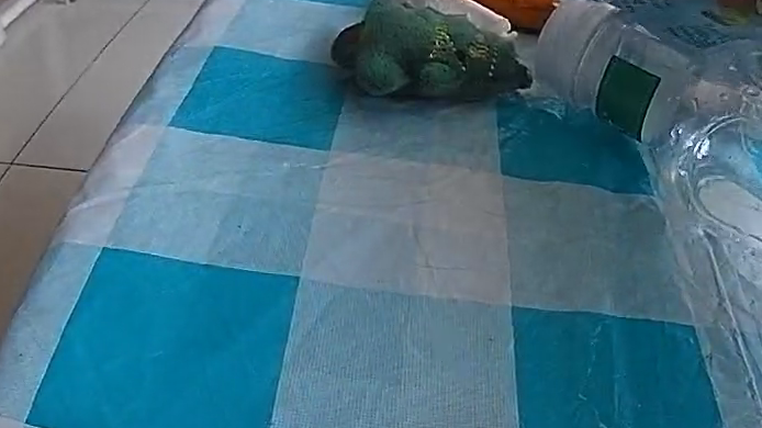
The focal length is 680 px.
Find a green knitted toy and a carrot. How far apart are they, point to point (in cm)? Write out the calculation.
Green knitted toy: at (404, 51), depth ≈ 22.5 cm
Carrot: at (526, 1), depth ≈ 29.1 cm
Offset in the image plane ≈ 6.9 cm
Depth offset = 29.1 − 22.5 = 6.6 cm
Straight-line distance = √(offset in the image plane² + depth offset²) = √(6.9² + 6.6²) = 9.5 cm
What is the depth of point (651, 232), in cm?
21.1
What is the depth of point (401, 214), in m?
0.196
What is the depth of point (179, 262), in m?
0.168
